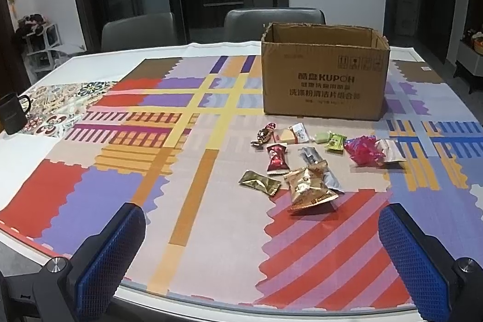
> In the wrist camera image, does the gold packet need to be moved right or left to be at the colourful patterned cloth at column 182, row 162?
left
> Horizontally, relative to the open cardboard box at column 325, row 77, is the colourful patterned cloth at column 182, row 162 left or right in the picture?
left
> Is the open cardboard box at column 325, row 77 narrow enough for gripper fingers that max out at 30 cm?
yes
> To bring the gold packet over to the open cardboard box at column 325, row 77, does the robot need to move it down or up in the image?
up
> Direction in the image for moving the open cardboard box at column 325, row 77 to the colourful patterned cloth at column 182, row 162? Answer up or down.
down
